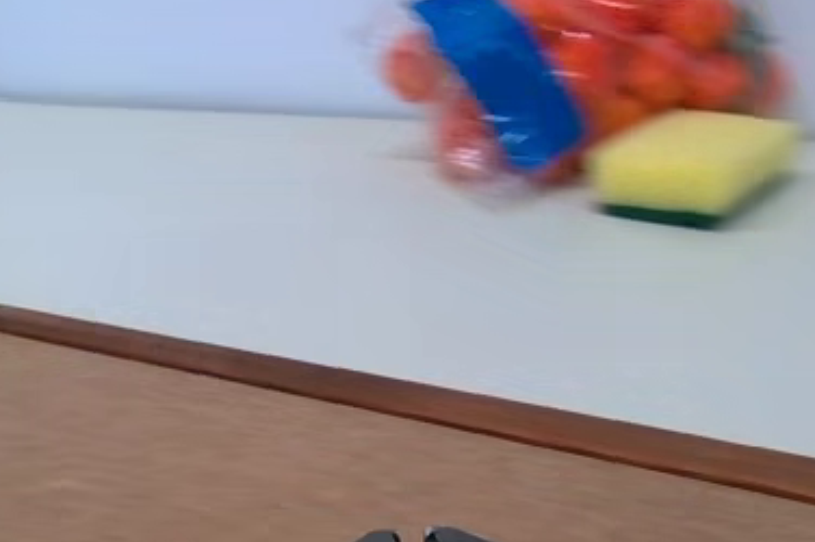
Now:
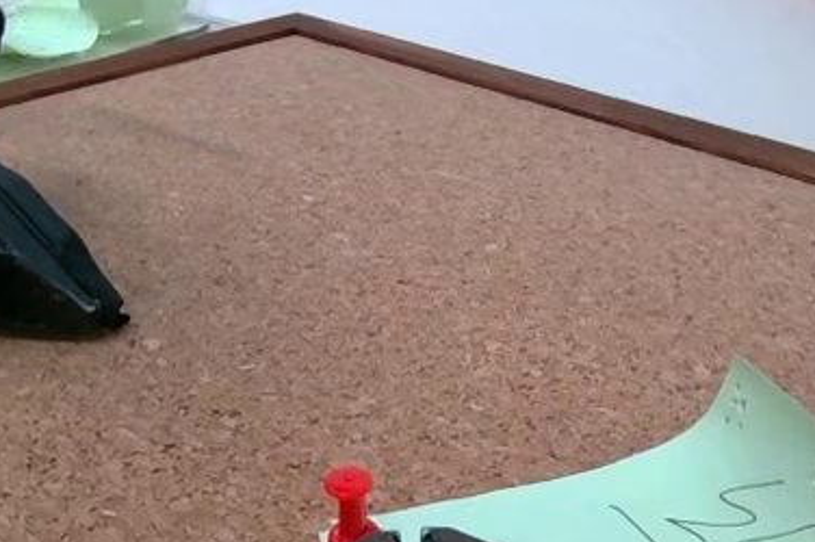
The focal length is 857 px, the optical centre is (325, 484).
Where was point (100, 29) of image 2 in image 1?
out of view
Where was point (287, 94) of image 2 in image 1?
out of view
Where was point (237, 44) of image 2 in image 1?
out of view
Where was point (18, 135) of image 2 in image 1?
out of view
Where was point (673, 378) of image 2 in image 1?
out of view
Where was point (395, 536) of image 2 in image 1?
on the gripper
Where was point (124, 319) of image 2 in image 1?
out of view
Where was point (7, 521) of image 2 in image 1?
out of view
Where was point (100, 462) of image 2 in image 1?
out of view
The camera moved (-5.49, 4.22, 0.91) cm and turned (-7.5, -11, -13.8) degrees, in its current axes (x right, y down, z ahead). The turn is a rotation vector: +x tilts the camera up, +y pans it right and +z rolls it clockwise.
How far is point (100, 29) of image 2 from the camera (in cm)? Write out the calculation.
Match in image 1: out of view, so can't triangulate
Estimated depth ≈ 37.0 cm
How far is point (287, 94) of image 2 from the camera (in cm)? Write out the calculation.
Match in image 1: out of view, so can't triangulate
Estimated depth ≈ 28.9 cm
